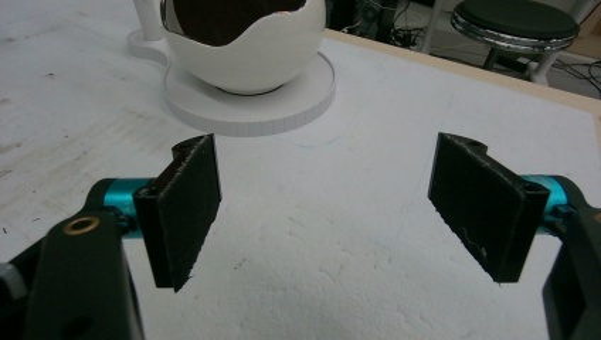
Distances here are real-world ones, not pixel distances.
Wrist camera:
* **point (145, 38) / point (366, 23) distance:** 1451 mm
* **point (386, 231) camera range:** 192 mm
* **depth reading for point (474, 319):** 156 mm
* **range to point (163, 201):** 75 mm
